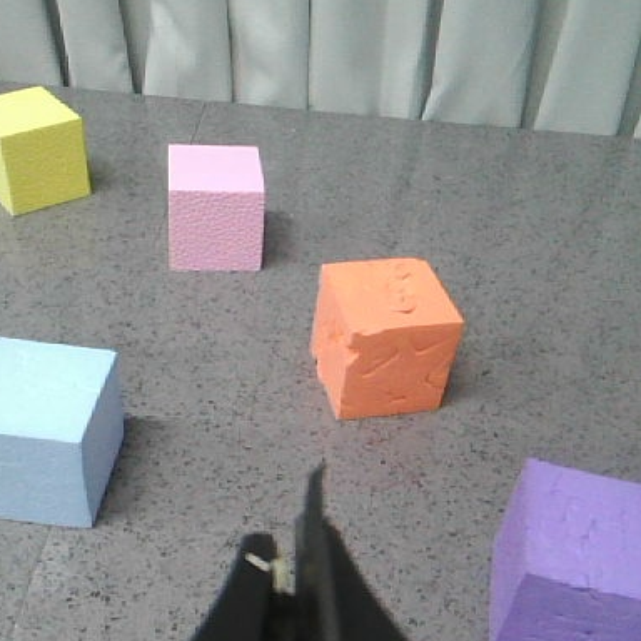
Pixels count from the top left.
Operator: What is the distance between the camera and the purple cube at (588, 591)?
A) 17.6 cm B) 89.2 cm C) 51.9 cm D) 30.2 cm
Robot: D
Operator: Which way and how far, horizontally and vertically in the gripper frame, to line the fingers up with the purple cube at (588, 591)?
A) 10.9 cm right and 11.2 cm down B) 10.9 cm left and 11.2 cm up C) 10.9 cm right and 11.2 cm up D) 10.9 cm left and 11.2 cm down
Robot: A
